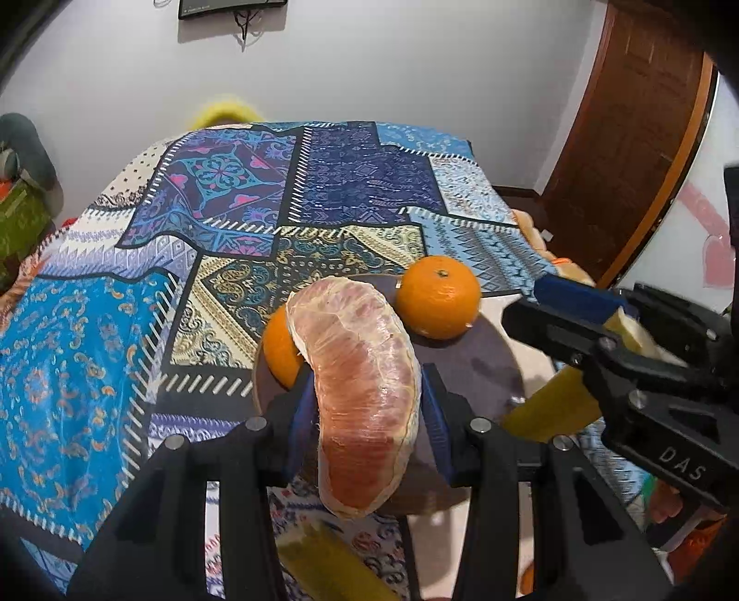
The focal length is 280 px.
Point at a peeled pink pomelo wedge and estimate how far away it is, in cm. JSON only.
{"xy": [352, 339], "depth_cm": 10.9}
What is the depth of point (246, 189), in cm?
31.6
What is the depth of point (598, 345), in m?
0.075
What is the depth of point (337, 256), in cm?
28.5
